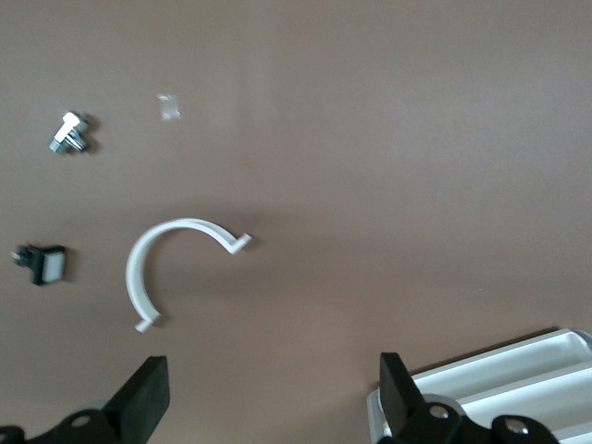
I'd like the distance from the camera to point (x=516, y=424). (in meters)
Roughly 0.095 meters

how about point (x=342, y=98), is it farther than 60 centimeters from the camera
Nope

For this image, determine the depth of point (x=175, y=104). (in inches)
Roughly 17.6 inches

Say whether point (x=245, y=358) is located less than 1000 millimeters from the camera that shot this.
Yep

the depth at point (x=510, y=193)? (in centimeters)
Roughly 42.9 centimeters

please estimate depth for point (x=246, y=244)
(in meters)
Roughly 0.467 meters

